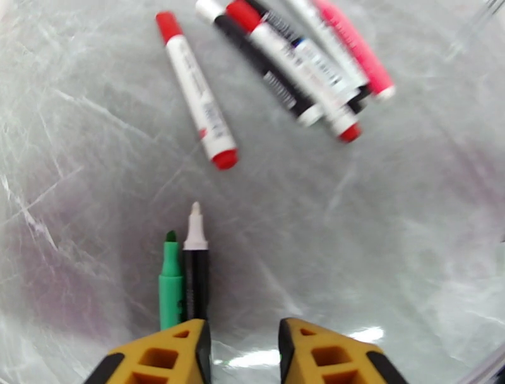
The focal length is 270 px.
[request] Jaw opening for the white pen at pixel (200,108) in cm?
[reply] About 1.7cm
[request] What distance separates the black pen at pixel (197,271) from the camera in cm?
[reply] About 14.0cm
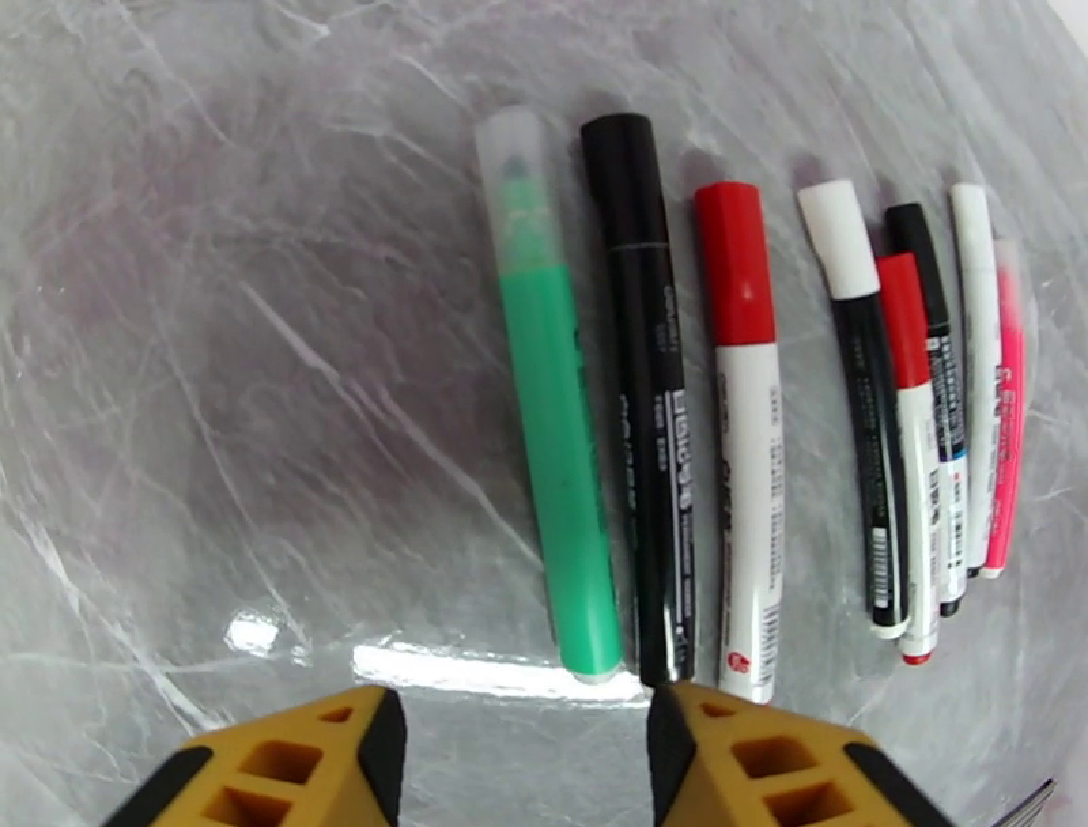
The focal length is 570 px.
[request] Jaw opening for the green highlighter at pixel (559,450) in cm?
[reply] About 1.4cm
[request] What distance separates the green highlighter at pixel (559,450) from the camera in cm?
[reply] About 12.0cm
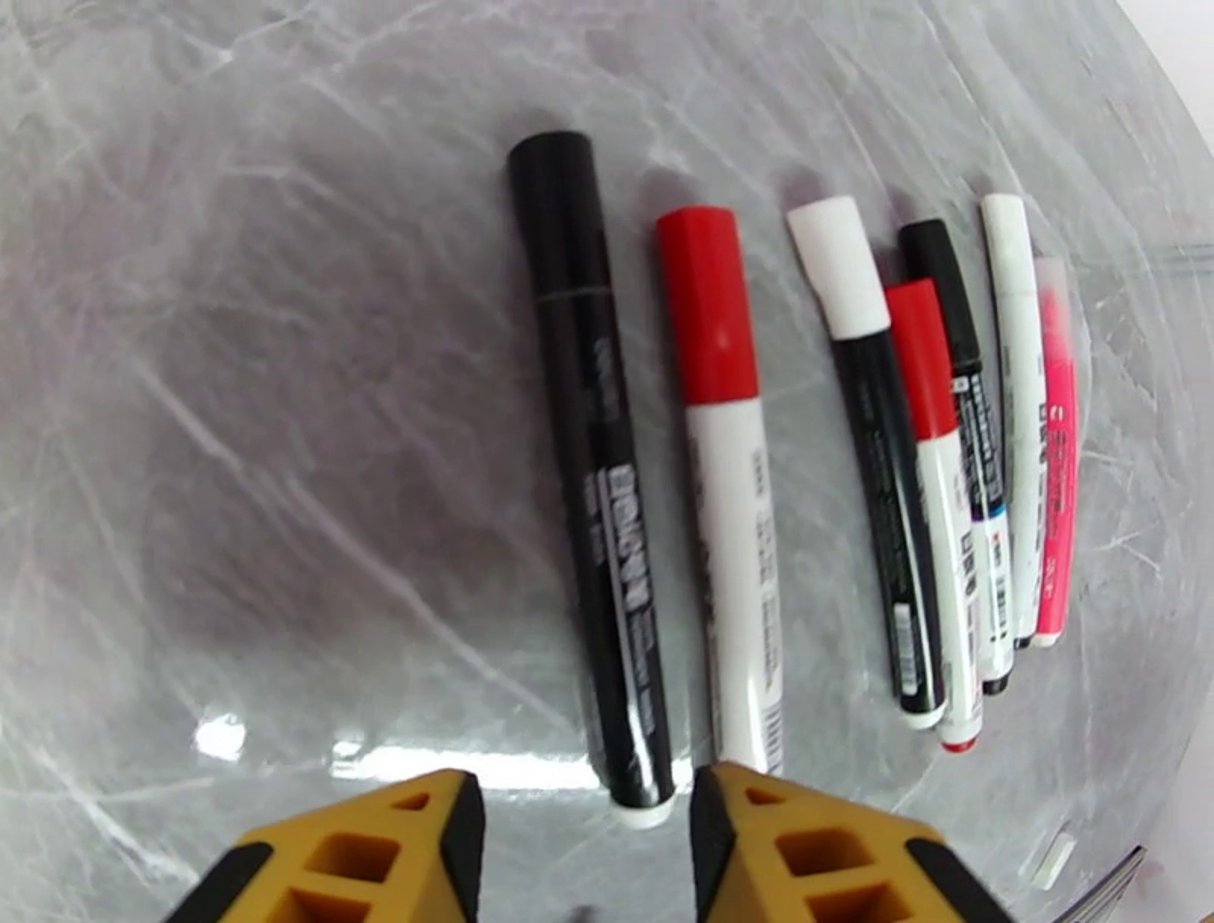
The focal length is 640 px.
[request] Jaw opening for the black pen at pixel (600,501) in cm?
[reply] About 1.4cm
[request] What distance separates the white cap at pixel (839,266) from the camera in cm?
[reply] About 12.7cm
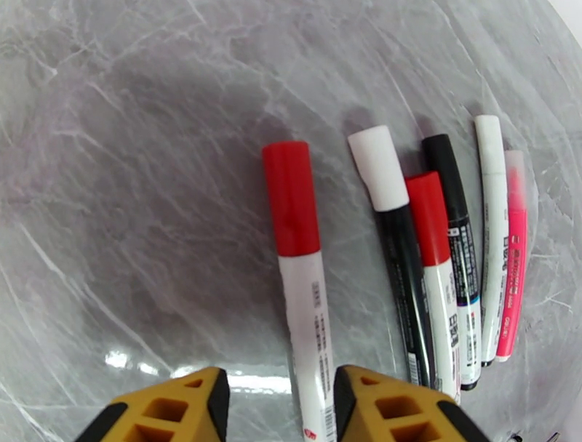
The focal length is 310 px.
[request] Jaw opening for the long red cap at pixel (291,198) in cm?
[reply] About 1.5cm
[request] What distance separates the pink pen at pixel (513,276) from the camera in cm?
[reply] About 13.8cm
